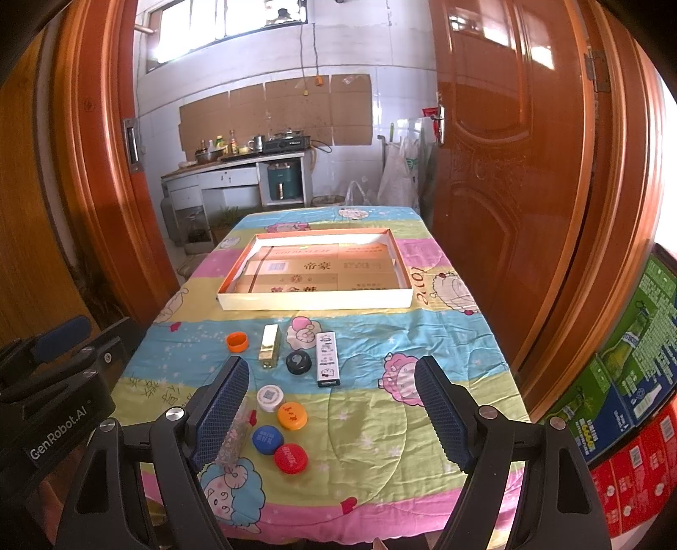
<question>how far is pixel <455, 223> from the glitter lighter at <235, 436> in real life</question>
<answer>104.6 centimeters</answer>
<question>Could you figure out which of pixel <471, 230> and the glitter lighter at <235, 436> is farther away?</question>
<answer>Pixel <471, 230></answer>
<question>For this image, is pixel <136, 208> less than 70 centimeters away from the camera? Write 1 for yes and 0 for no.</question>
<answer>1</answer>
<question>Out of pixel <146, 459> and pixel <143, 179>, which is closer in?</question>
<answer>Pixel <146, 459></answer>
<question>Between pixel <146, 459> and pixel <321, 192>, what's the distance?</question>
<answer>232.9 centimeters</answer>
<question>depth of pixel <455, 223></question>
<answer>96.7 centimeters</answer>
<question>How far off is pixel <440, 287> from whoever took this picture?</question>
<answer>41.8 centimeters</answer>
